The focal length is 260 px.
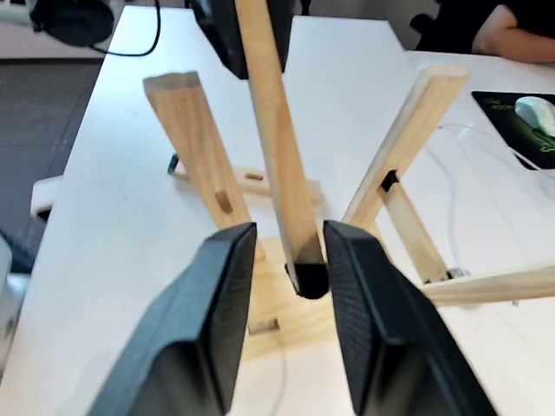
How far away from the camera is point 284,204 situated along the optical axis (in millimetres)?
97

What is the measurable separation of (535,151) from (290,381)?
2.168ft

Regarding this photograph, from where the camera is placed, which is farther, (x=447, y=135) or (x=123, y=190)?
(x=447, y=135)

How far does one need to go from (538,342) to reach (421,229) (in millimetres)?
277

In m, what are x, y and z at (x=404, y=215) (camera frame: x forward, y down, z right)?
(0.256, -0.005, 0.119)

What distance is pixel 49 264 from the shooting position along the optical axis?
0.33m

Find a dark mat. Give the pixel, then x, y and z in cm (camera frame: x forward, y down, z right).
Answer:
(501, 109), at (59.9, -25.5, 50.4)

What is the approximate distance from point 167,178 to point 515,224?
1.877 feet

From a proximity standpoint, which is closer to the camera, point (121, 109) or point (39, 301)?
point (39, 301)

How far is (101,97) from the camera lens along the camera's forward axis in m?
0.47

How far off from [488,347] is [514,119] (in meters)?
0.54

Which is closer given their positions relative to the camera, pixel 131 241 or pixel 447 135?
pixel 131 241

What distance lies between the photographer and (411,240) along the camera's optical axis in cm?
24.7

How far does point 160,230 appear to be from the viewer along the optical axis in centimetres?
36.4

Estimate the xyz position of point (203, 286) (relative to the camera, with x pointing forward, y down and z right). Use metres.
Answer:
(0.062, 0.016, -0.019)

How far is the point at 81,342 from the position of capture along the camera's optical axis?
0.948ft

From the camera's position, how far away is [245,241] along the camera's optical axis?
0.08 metres

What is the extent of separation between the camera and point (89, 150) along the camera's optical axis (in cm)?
41.4
